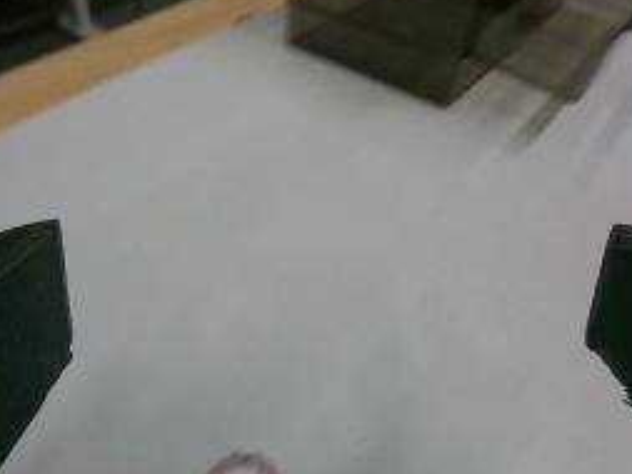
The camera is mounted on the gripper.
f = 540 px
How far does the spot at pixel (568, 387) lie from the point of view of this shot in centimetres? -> 21.8 centimeters.
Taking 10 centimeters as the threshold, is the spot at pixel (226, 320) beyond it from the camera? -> Yes
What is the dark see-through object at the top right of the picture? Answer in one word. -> Box
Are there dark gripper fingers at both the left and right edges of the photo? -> Yes, on both sides.
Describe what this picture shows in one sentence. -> Two dark gripper fingers frame a mostly empty white surface, with a dark see-through box at the top and a small pinkish ring partly visible at the bottom.
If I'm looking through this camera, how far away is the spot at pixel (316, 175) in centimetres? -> Around 29.6 centimeters.
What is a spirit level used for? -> A spirit level is used to check whether a surface is perfectly horizontal or vertical.
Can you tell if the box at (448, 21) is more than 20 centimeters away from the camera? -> Yes
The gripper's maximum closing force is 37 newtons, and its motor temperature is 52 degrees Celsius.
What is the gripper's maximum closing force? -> The gripper's maximum closing force is 37 newtons.
